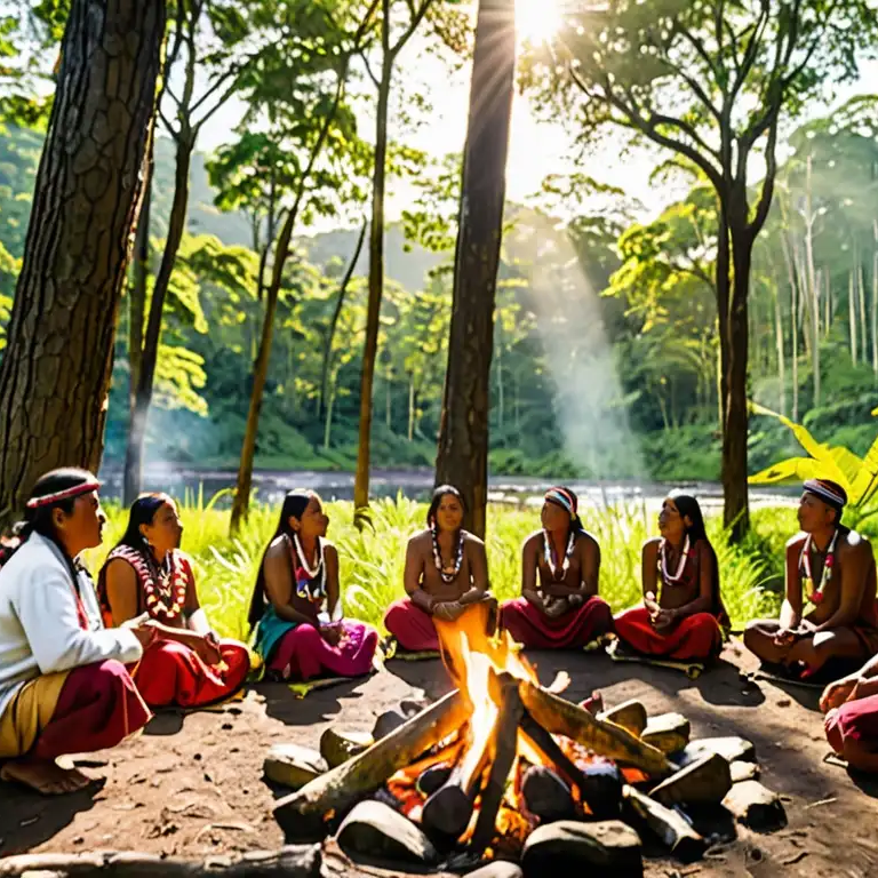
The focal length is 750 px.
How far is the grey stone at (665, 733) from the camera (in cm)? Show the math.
Edges: (641, 733), (690, 733)
Physical span ~ 21.5 cm
Span in the image = 690 - 641 = 49 px
Depth = focal length * physical span / span in the image = 750 * 21.5 / 49 = 329.1 cm
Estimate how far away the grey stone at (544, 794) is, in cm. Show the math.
Edges: (545, 766), (545, 823)
Physical span ~ 19.5 cm
Span in the image = 823 - 766 = 57 px
Depth = focal length * physical span / span in the image = 750 * 19.5 / 57 = 256.6 cm
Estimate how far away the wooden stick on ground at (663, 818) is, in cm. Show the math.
Edges: (625, 784), (699, 857)
Physical span ~ 35.3 cm
Span in the image = sqrt((699 - 625)**2 + (857 - 784)**2) = 104 px
Depth = focal length * physical span / span in the image = 750 * 35.3 / 104 = 254.6 cm
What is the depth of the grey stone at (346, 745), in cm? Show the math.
Edges: (319, 742), (373, 742)
Physical span ~ 22.6 cm
Span in the image = 373 - 319 = 54 px
Depth = focal length * physical span / span in the image = 750 * 22.6 / 54 = 313.9 cm
